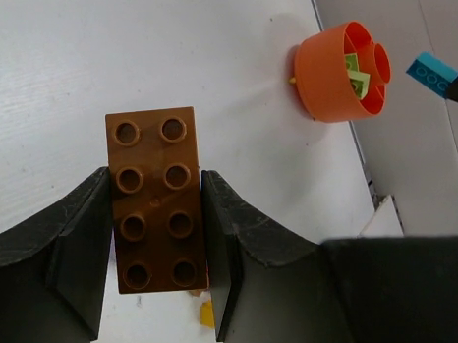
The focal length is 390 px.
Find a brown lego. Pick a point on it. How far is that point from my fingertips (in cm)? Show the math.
Where the fingertips would meet: at (156, 177), depth ≈ 14.9 cm
Brown lego: at (152, 144), depth ≈ 14.1 cm
Forward = object depth − fingertip depth = 14.1 − 14.9 = -0.8 cm
Right of the fingertips ≈ -0.1 cm
Down from the fingertips ≈ -1.3 cm
Total distance = √(forward² + right² + down²) = √((-0.8)² + (-0.1)² + (-1.3)²) = 1.5 cm
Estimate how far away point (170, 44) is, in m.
0.44
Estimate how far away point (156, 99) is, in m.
0.41
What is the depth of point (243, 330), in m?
0.07
